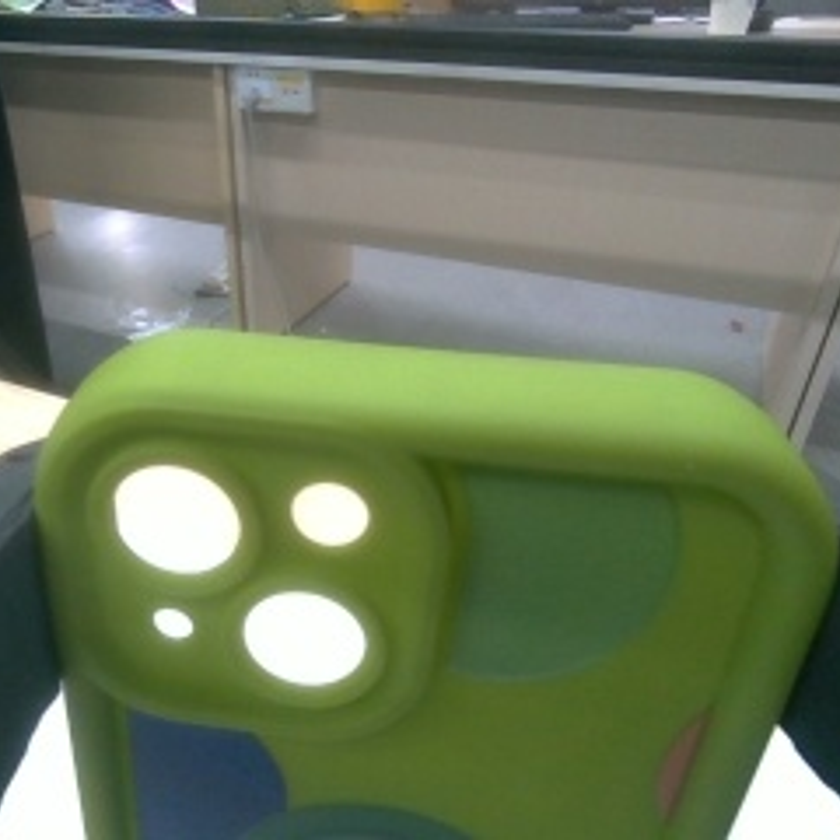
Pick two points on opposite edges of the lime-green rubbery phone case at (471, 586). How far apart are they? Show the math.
True size ≈ 7.7 cm
Edges: (50, 586), (827, 586)
Size in the image = 827 - 50 = 777 px
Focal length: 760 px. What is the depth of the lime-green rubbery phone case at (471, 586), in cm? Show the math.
Distance from the camera = focal length × true size / size in the image = 760 × 7.7 / 777 = 7.5 cm
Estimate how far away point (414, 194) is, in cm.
154.5
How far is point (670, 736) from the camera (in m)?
0.079
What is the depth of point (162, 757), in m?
0.088
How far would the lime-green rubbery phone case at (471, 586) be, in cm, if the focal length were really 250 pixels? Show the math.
Distance from the camera = focal length × true size / size in the image = 250 × 7.7 / 777 = 2.5 cm
